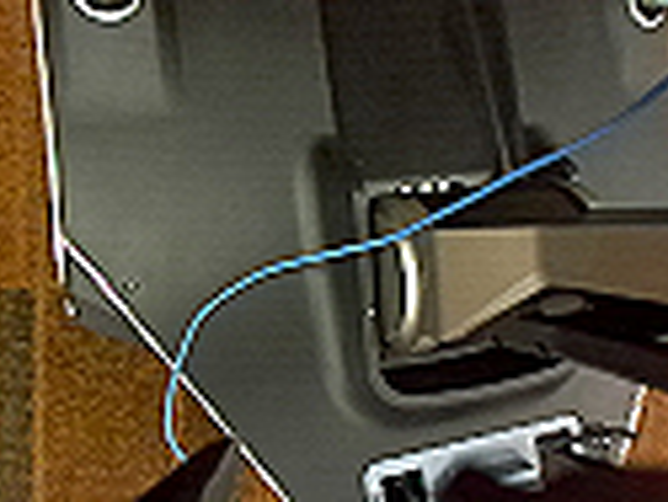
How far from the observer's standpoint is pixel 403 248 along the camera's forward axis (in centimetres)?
34.6

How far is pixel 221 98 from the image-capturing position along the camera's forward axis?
40.1 centimetres

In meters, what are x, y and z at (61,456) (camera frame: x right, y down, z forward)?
(-0.367, 0.277, 0.633)

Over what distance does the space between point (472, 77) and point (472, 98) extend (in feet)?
0.071

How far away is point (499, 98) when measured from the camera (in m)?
0.496

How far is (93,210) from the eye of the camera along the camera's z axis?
37.5 cm

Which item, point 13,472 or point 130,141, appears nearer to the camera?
point 130,141

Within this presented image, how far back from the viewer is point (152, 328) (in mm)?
382

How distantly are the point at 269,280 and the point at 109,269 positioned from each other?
128 millimetres

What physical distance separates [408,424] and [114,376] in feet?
1.406

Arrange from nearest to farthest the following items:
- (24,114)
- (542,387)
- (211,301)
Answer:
(211,301), (542,387), (24,114)

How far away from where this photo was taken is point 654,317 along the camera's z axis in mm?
272

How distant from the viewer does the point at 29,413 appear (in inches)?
24.42

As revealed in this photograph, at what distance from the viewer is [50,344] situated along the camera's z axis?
62.4cm

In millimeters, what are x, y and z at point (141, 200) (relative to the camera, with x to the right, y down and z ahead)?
(-156, -41, 386)

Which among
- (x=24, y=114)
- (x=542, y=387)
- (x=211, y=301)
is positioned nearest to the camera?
(x=211, y=301)

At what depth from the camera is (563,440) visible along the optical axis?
471mm

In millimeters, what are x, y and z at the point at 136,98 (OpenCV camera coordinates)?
(-160, -123, 383)

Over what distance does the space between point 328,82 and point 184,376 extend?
0.273m

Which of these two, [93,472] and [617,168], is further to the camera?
[93,472]

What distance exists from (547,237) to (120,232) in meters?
0.309

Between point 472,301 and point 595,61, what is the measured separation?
0.369m

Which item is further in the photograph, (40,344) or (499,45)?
(40,344)
